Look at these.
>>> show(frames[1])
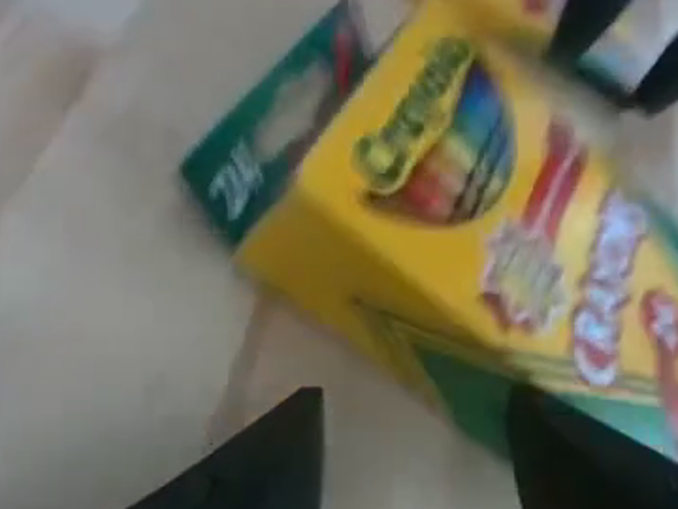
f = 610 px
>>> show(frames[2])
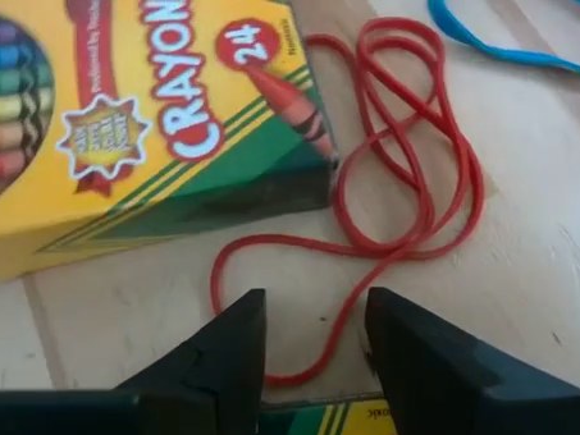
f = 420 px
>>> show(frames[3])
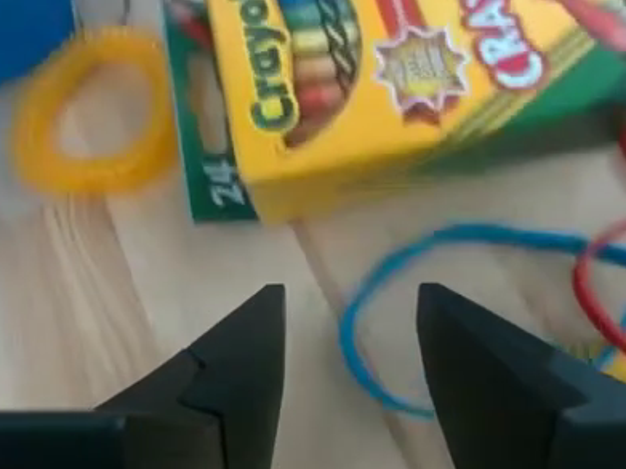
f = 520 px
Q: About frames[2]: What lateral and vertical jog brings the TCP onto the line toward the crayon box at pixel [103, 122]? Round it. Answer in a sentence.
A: To center the crayon box at pixel [103, 122] on the tool axis, the gripper moves 5cm left and 5cm up.
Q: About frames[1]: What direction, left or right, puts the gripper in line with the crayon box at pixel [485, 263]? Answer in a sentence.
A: Relative to my fingers, the crayon box at pixel [485, 263] is on my right.
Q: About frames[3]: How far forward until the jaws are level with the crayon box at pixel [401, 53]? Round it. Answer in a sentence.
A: Looking down the gripper's axis, the fingertips are behind the crayon box at pixel [401, 53] by 3cm.
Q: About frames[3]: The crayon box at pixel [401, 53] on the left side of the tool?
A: No
